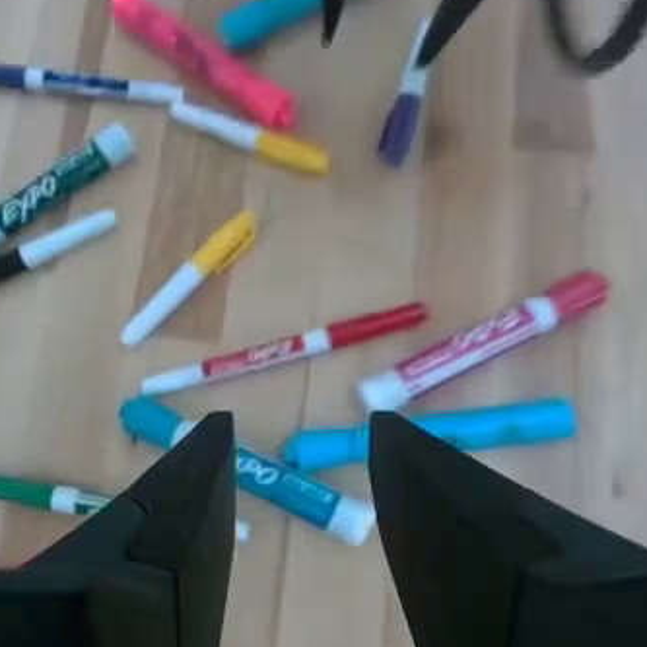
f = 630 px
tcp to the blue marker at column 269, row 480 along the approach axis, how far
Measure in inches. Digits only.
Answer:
5.3
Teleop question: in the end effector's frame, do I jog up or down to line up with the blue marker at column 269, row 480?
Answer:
down
